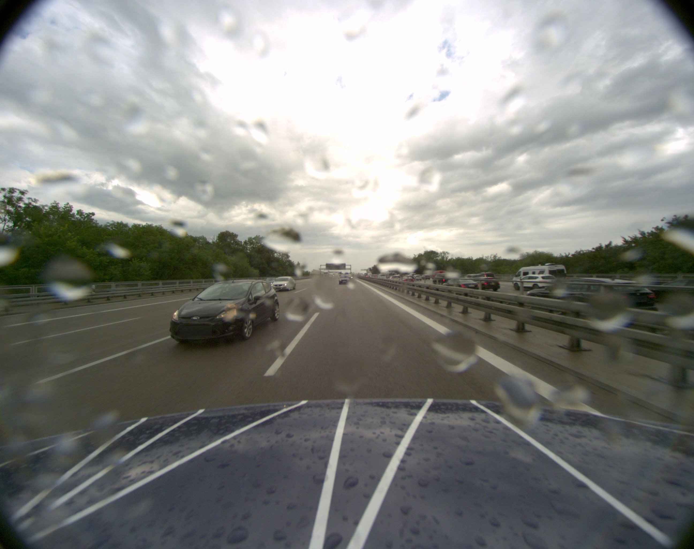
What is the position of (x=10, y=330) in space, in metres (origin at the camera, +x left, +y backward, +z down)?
(11.98, -8.64, 1.89)

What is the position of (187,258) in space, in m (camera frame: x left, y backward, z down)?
(21.63, -32.67, -2.45)

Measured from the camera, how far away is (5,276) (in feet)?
55.7

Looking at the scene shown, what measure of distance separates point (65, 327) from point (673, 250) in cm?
5181

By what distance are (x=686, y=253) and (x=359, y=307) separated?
4089 cm

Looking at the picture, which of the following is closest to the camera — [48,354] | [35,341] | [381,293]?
[48,354]

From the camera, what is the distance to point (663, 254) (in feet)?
100

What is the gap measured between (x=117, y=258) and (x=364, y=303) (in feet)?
90.2

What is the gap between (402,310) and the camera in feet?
33.3

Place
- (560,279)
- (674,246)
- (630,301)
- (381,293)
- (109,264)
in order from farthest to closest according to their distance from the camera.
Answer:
(674,246), (109,264), (560,279), (381,293), (630,301)

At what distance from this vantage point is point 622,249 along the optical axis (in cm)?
4186

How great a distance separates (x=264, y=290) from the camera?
7.70 metres

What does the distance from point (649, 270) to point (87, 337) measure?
2366 inches

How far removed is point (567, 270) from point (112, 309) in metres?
38.1

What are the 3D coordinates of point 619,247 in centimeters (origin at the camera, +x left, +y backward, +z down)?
(-4536, -4079, -494)

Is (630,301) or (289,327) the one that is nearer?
(289,327)

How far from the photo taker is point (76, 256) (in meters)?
20.7

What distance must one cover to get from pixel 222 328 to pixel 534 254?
213 ft

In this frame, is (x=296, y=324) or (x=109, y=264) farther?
(x=109, y=264)

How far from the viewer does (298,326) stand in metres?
7.86

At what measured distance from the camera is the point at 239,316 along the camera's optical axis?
5839 millimetres

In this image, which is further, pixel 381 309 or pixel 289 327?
pixel 381 309

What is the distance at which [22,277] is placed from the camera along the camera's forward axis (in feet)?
56.7
